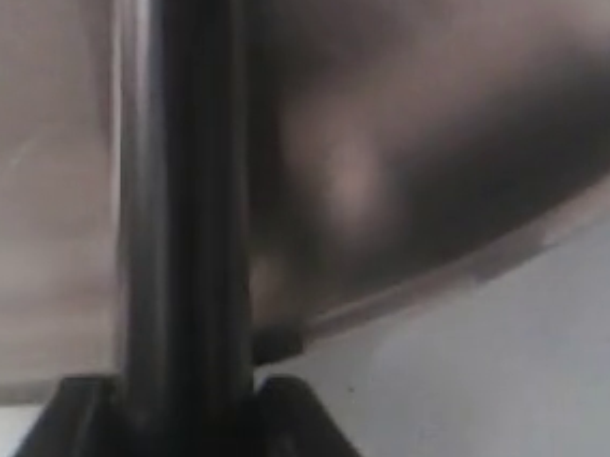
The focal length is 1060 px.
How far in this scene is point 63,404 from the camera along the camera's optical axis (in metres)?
0.10

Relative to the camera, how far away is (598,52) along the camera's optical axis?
0.13m

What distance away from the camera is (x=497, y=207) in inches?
5.21

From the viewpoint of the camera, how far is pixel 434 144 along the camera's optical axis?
129 mm

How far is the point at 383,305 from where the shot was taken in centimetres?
13.5

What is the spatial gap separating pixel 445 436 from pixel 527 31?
0.05 meters

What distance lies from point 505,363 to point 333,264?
0.086 ft

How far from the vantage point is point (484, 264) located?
0.14 m

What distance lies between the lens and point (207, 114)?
0.11 meters

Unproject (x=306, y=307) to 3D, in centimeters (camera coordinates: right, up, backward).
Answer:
(0.0, -1.0, -13.4)

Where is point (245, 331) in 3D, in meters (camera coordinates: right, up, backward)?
(-0.006, -0.011, -0.115)

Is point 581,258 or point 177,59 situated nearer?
point 177,59

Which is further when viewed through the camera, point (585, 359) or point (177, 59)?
point (585, 359)

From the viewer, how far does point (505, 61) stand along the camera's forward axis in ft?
0.42

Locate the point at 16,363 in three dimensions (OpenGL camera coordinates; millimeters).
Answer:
(-37, -17, -133)

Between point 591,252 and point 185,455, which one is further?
point 591,252

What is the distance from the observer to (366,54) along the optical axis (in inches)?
4.98

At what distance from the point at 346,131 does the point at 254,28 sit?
0.65 inches

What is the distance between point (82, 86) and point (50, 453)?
47 mm
